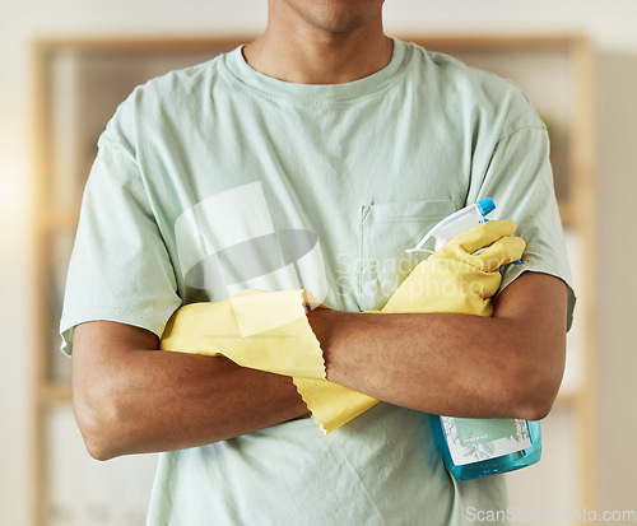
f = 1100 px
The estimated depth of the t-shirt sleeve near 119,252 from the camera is 111 centimetres.
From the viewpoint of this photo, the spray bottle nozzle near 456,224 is 110 centimetres away.
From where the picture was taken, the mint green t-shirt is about 114 centimetres away.
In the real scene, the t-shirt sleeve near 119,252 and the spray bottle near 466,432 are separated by 39 centimetres, point to point.
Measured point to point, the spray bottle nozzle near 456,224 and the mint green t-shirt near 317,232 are 14 centimetres apart.
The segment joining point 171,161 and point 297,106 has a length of 15 centimetres.
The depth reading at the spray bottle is 109 centimetres.
